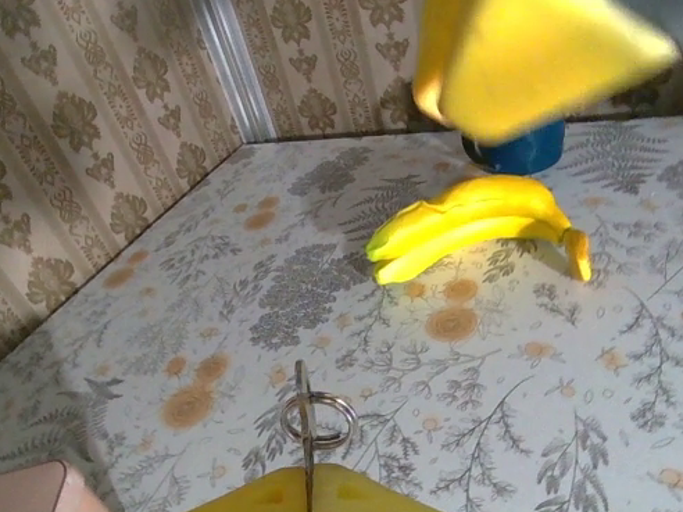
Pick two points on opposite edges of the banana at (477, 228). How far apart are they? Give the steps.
Real span ≈ 15.2 cm
Opposite edges: (376, 231), (573, 227)
Apparent span = √((573 - 376)² + (231 - 227)²) = 197 px
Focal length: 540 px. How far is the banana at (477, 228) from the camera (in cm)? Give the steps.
Distance = focal length × real span / apparent span = 540 × 15.2 / 197 = 41.7 cm
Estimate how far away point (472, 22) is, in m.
0.096
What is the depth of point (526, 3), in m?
0.089
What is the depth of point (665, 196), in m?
0.465
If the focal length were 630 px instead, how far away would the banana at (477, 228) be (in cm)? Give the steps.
Distance = focal length × real span / apparent span = 630 × 15.2 / 197 = 48.6 cm
